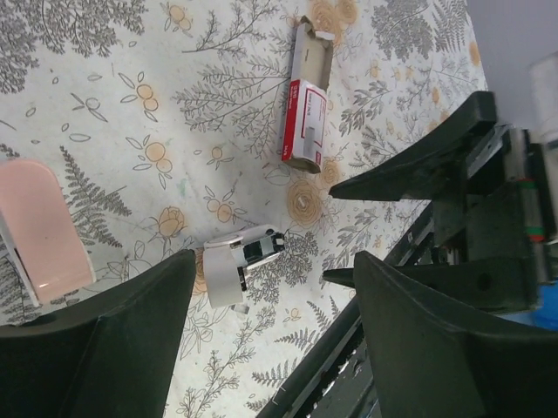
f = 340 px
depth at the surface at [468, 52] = 532 millimeters
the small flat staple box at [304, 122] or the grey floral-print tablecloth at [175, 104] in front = the grey floral-print tablecloth
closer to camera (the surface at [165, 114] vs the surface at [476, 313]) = the surface at [476, 313]
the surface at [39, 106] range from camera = 171 millimeters
